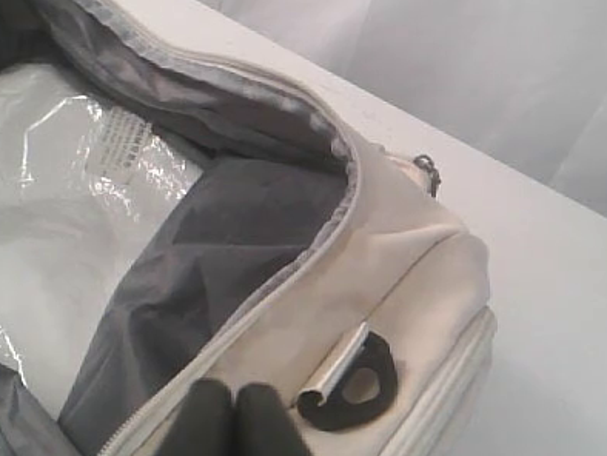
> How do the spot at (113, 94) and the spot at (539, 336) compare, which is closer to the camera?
The spot at (113, 94)
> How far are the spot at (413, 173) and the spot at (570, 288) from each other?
296 millimetres
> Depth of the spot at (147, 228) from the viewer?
444 millimetres
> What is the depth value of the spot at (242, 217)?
371 millimetres
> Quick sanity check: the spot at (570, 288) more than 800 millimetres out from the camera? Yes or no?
No
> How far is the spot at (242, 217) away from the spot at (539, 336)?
320 millimetres
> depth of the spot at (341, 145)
372 millimetres
